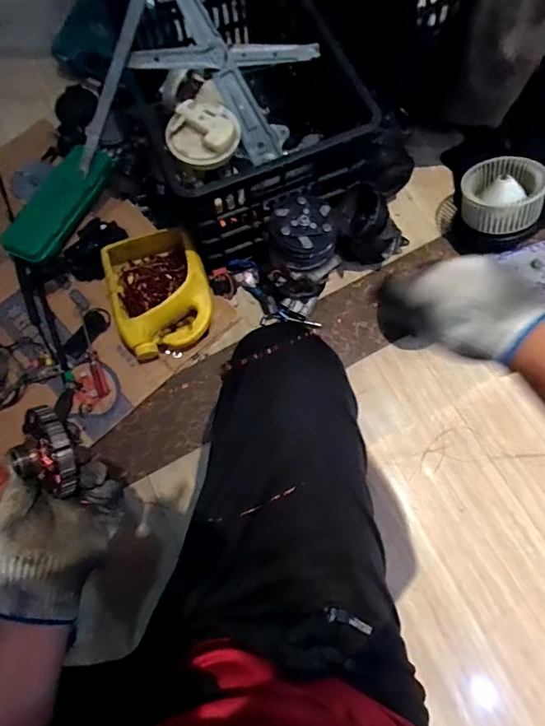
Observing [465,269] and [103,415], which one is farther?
[103,415]

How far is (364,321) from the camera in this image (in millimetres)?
932

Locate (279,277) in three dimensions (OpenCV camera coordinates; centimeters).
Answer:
(1.2, -15.2, 83.6)

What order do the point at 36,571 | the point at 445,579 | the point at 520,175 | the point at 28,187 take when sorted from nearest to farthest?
the point at 36,571
the point at 445,579
the point at 520,175
the point at 28,187

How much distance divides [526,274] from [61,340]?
2.888ft

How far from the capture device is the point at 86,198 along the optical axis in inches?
37.80

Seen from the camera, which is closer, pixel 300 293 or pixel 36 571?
pixel 36 571

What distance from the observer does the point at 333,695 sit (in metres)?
0.399

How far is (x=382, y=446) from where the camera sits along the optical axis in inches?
33.59

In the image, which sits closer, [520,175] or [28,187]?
[520,175]

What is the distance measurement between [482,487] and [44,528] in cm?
72.1

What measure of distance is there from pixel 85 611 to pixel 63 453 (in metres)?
0.549

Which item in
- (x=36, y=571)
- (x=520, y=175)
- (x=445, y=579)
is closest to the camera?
(x=36, y=571)

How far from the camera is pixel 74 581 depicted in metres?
0.384

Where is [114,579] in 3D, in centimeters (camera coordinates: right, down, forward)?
(-27.5, 37.5, 81.6)

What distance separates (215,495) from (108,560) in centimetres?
45.7

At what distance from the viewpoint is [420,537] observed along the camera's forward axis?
0.801 metres

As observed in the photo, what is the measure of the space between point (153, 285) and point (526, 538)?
31.82 inches

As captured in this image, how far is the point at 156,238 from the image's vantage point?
91.9 cm

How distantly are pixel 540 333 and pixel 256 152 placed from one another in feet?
2.400

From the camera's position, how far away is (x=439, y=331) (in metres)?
0.379

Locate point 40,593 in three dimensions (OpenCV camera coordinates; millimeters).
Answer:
(-184, 182, 372)

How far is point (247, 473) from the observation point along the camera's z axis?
44.4 centimetres
